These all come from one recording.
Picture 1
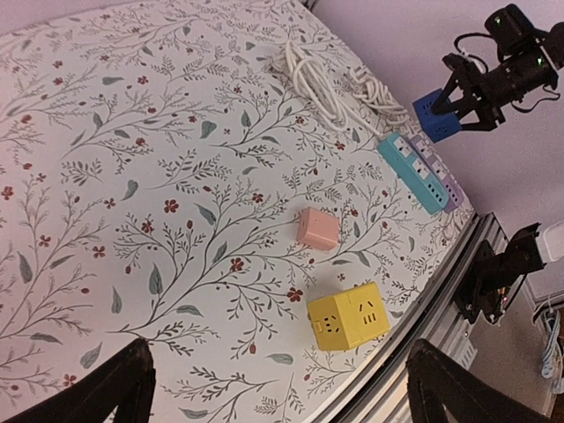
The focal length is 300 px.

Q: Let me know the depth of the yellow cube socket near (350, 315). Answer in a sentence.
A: From the lens, the yellow cube socket near (350, 315) is about 0.277 m away.
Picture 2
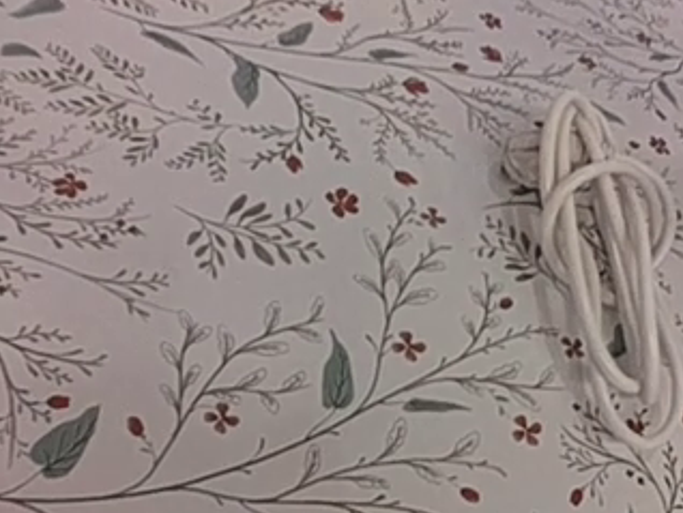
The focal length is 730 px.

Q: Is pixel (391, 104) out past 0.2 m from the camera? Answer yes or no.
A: Yes
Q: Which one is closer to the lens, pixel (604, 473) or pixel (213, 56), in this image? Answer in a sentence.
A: In this photo, of pixel (604, 473) and pixel (213, 56), the one closer to the camera is pixel (604, 473).
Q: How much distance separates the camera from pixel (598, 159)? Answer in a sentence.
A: The range from the camera to pixel (598, 159) is 0.331 m.
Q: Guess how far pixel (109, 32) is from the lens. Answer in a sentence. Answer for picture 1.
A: From where the picture was taken, pixel (109, 32) is about 0.385 m away.
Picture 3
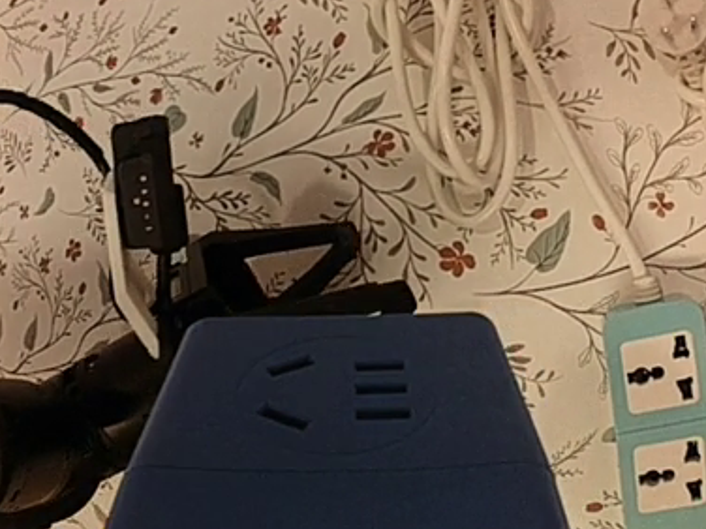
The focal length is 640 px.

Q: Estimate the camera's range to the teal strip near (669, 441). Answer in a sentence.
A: The teal strip near (669, 441) appears at a camera distance of 0.262 m.
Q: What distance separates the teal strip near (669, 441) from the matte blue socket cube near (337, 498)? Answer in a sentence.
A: The estimated distance from the matte blue socket cube near (337, 498) to the teal strip near (669, 441) is 0.242 m.
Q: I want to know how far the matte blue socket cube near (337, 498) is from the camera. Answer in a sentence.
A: The matte blue socket cube near (337, 498) lies at roughly 0.077 m from the camera.
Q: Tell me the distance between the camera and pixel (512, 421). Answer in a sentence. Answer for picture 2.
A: Looking through the camera, pixel (512, 421) is about 0.300 m away.
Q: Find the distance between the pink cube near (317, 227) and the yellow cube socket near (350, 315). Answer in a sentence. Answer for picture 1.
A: The straight-line distance between the pink cube near (317, 227) and the yellow cube socket near (350, 315) is 0.111 m.
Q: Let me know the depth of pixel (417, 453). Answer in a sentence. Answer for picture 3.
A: By my estimate, pixel (417, 453) is 0.084 m from the camera.
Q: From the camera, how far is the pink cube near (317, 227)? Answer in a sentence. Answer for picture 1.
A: The pink cube near (317, 227) appears at a camera distance of 0.346 m.
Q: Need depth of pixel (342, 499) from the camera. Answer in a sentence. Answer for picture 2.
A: Pixel (342, 499) has a depth from the camera of 0.264 m.
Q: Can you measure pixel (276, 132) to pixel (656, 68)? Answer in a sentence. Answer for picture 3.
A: The straight-line distance between pixel (276, 132) and pixel (656, 68) is 0.217 m.
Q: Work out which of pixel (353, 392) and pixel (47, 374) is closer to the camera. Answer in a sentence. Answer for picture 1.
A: Checking pixel (353, 392) against pixel (47, 374), the one with less depth is pixel (47, 374).
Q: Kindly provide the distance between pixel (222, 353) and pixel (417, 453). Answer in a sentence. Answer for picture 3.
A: From pixel (222, 353) to pixel (417, 453) it is 0.040 m.
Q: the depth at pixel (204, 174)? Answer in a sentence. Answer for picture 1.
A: Measured from the camera, pixel (204, 174) is 0.348 m away.
